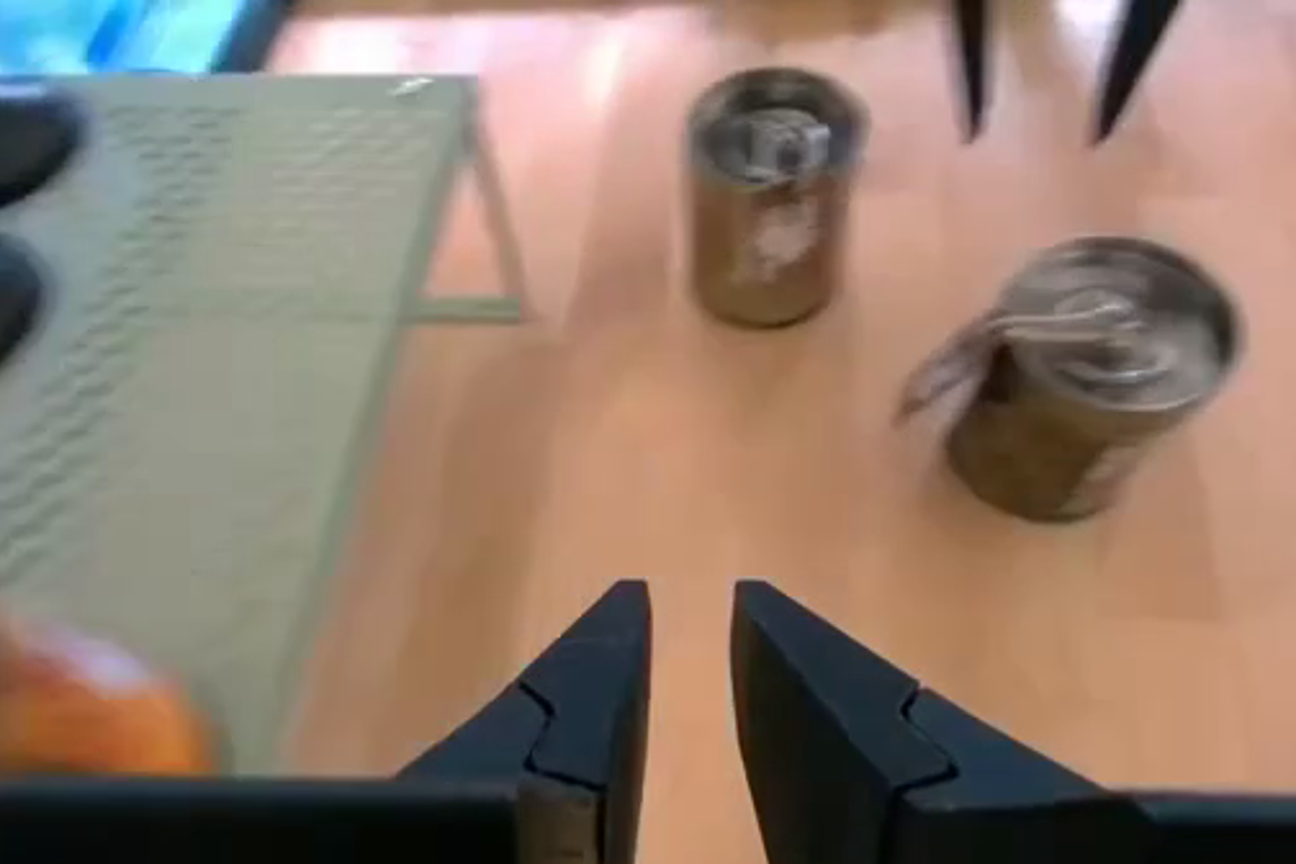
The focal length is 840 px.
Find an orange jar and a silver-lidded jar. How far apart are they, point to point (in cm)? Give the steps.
Orange jar: at (32, 716), depth ≈ 14.4 cm
Silver-lidded jar: at (775, 124), depth ≈ 34.6 cm
Difference in the image plane ≈ 25.3 cm
Depth difference = 34.6 - 14.4 = 20.2 cm
Distance = √(difference in the image plane² + depth difference²) = √(25.3² + 20.2²) = 32.4 cm
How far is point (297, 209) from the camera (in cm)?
29.0
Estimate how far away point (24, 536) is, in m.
0.238
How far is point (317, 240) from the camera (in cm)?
28.2
